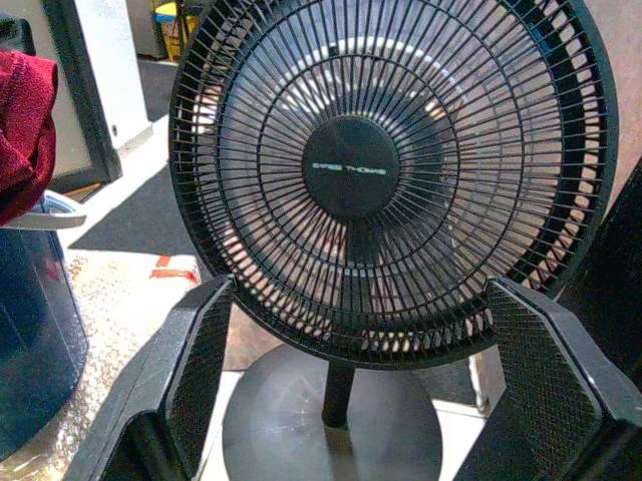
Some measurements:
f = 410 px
how far is the spot at (465,402) from the spot at (370,72) in real life
Round it. roughly 63 cm
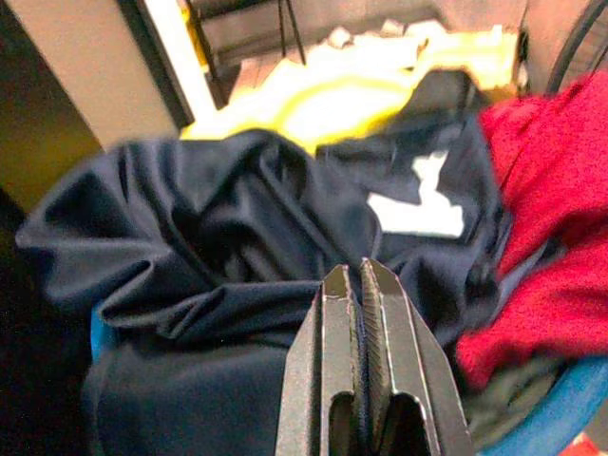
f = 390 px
how far is the spot at (132,303) from the spot at (204,386) in real life
Round it. roughly 4 cm
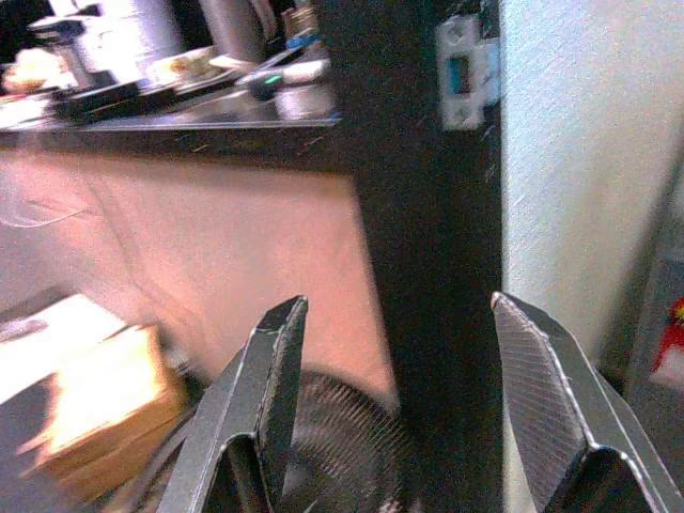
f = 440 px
how far is the spot at (216,405) from the spot at (621,476) in real life
Round it. roughly 6 cm
